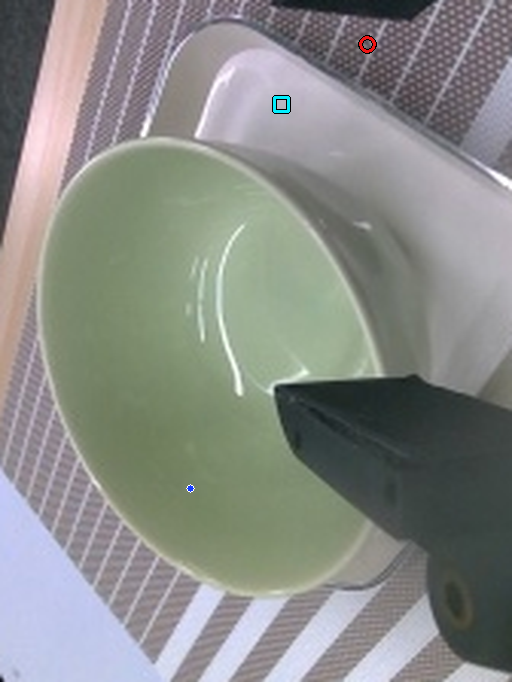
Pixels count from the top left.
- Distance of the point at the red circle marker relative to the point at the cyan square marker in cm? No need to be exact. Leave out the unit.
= 3
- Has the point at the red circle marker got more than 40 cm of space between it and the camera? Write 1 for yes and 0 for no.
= 0
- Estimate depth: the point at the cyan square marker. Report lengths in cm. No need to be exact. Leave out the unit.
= 21
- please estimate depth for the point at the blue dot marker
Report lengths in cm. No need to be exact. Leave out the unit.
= 21
